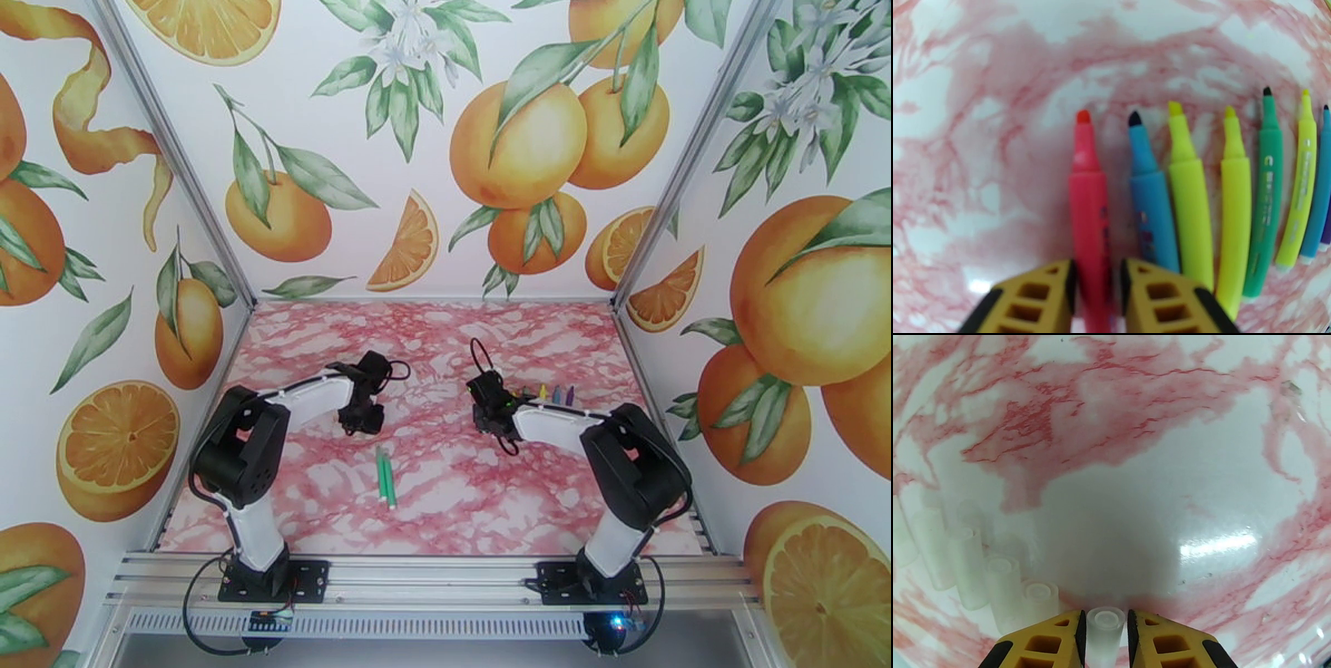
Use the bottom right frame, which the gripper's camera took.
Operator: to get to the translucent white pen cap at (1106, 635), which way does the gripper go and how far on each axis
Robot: 3 mm to the left, 4 mm down and 7 mm back
